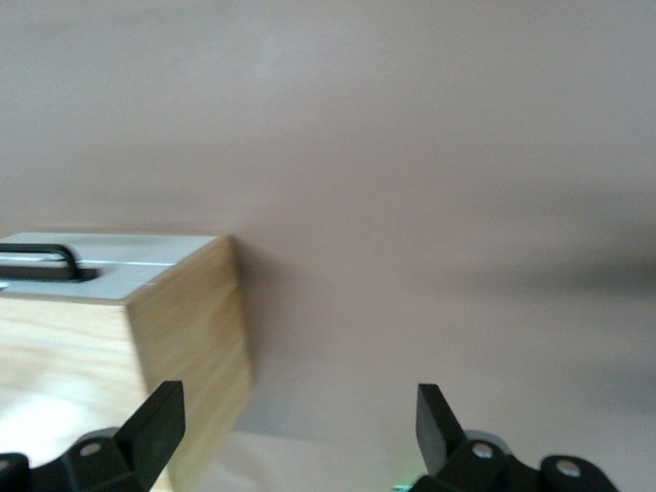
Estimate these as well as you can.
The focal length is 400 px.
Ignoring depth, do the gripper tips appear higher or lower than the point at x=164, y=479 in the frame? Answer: Higher
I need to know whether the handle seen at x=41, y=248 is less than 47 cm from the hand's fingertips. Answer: Yep
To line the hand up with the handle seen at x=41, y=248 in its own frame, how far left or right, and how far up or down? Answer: Left: 28.4 cm, up: 3.1 cm
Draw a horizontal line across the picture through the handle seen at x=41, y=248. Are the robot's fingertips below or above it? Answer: Below
